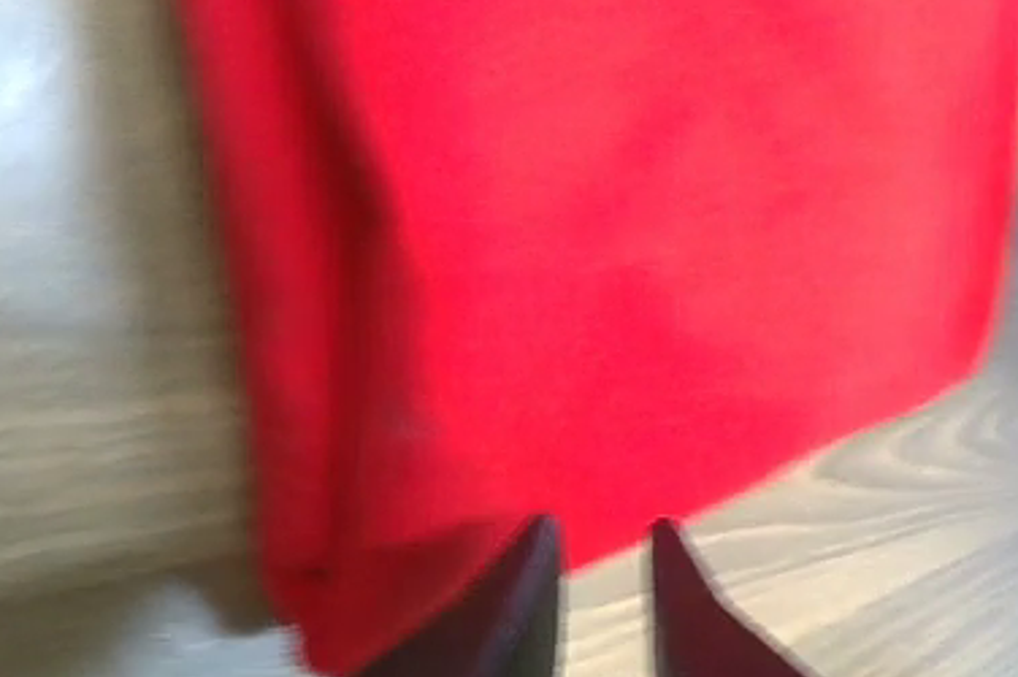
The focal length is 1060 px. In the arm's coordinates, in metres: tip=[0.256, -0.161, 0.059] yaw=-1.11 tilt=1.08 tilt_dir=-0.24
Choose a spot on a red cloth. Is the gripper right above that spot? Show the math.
Red cloth: at (610, 63)
Where the gripper would land: (487, 518)
Error right in the image ≈ 0.029 m
Error up in the image ≈ 0.072 m
Image right, in the arm's axes = (cos(yaw), sin(yaw)) = (cos(-1.11), sin(-1.11)) = (0.445, -0.896)
Image up, in the arm's axes = (-sin(yaw), cos(yaw)) = (0.896, 0.445)
Move = error right × image right + error up × image up = 0.029 × (0.445, -0.896) + 0.072 × (0.896, 0.445) = (0.077, 0.006) m
New position = tip + move = (0.256, -0.161) + (0.077, 0.006) = (0.333, -0.155) m
Distance to move = √(0.077² + 0.006²) = 0.077 m
Lined up (within 0.02 m)? 0.077 ≥ 0.02, so no
